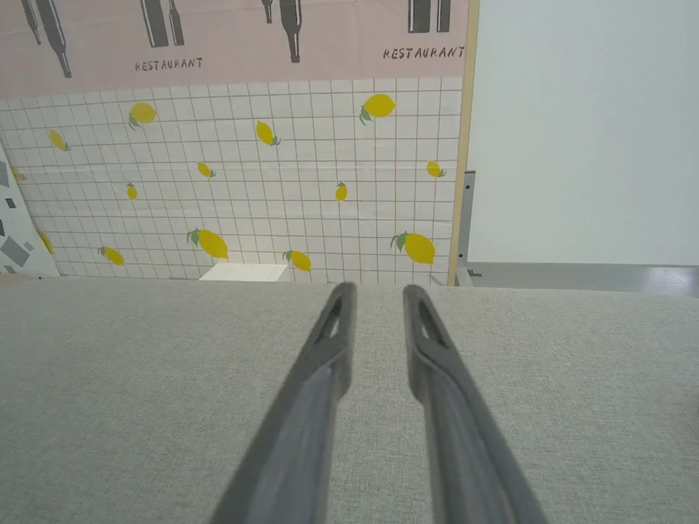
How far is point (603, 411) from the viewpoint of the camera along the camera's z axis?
10.37 inches

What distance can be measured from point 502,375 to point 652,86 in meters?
0.993

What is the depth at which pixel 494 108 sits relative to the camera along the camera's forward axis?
93.2cm

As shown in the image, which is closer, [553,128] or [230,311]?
[230,311]

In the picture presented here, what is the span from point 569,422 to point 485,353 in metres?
0.089

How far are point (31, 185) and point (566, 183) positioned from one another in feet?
5.115

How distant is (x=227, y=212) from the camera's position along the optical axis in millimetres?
1017

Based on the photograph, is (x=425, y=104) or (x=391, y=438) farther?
(x=425, y=104)

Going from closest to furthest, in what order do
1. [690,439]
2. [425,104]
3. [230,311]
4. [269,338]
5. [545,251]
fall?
[690,439] → [269,338] → [230,311] → [425,104] → [545,251]

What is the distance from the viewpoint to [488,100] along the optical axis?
927 mm

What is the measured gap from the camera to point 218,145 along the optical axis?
93.4cm

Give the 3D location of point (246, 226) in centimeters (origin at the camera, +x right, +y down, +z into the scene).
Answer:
(-28.7, -9.9, 102.5)

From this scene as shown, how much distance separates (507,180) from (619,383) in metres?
0.825

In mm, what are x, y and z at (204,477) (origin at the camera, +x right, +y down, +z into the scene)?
(-96, 144, 241)

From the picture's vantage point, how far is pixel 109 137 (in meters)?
0.971

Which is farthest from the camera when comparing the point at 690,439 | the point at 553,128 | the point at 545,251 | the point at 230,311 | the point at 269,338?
the point at 545,251

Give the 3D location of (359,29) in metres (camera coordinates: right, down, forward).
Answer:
(0.022, -0.505, 0.772)

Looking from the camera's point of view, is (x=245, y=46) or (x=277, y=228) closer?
(x=245, y=46)

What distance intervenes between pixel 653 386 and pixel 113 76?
3.874ft

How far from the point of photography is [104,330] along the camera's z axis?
1.341 ft

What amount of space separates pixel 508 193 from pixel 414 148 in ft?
1.166

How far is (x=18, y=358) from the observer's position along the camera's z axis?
0.369m

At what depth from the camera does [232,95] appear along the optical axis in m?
0.874
